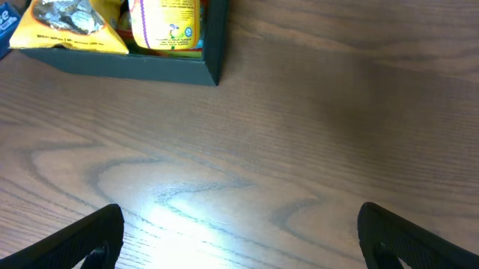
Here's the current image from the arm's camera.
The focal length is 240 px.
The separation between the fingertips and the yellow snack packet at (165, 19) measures 18 centimeters.
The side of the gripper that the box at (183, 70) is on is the left.
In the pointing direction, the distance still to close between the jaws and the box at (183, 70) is 19 centimeters.
